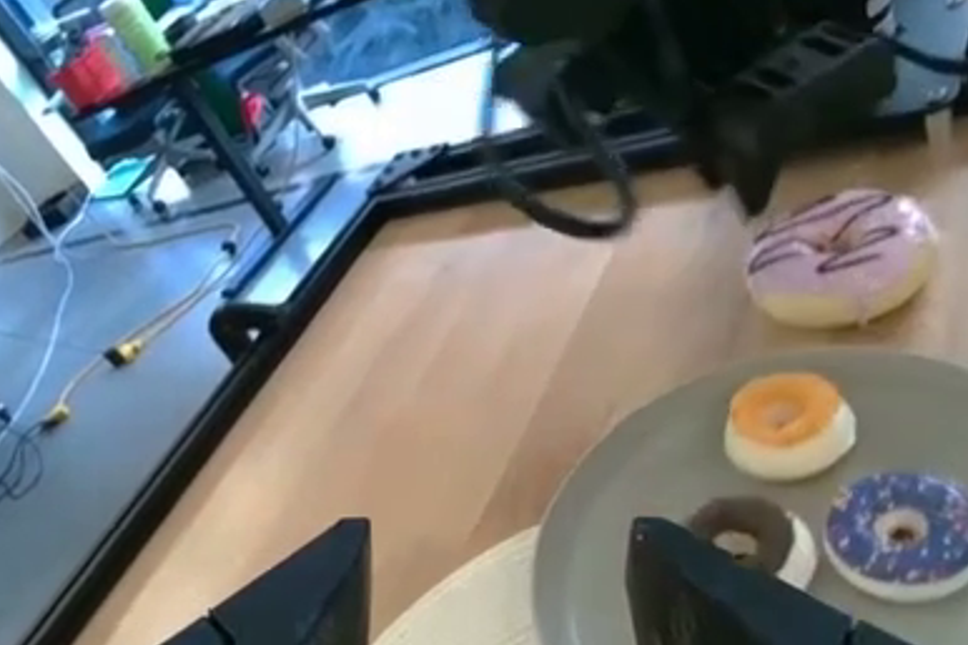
[INFO] gripper tip distance to the pink donut located at 843,257: 0.358 meters
[INFO] the chocolate-iced donut located at 753,530 distance from fingertips: 0.224 meters
[INFO] claw tip to the orange mini donut located at 793,420 distance: 0.263 meters
